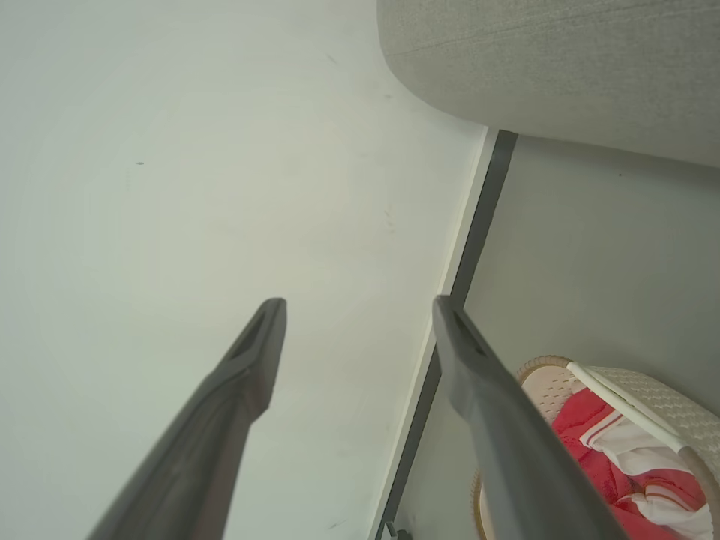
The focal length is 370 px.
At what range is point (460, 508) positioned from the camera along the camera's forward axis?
27.51 inches

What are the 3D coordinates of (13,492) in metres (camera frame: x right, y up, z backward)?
(-0.606, -0.389, -0.618)

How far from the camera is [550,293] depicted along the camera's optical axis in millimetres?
547

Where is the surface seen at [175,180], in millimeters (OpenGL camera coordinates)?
(-254, 123, -502)

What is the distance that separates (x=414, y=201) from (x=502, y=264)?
0.199 metres

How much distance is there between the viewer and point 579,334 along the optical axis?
1.620ft

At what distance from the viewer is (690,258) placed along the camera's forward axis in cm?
37.2

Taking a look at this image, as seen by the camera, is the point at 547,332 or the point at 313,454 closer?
the point at 547,332

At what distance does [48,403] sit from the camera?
1.885 ft

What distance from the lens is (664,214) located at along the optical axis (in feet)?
1.317

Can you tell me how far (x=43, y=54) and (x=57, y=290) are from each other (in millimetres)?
302

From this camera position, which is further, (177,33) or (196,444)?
(177,33)

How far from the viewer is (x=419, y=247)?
671mm

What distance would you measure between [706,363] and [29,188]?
0.800 metres

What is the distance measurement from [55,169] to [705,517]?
0.783 m

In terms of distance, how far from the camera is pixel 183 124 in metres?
0.479

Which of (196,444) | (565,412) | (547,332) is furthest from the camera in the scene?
(547,332)

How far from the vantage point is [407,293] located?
27.77 inches

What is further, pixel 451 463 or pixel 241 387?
pixel 451 463

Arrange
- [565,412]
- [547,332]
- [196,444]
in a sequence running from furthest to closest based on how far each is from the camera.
[547,332]
[565,412]
[196,444]

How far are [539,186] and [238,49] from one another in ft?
1.593

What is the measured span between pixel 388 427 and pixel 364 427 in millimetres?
63

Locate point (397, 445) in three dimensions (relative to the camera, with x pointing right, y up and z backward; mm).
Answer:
(87, -419, -870)
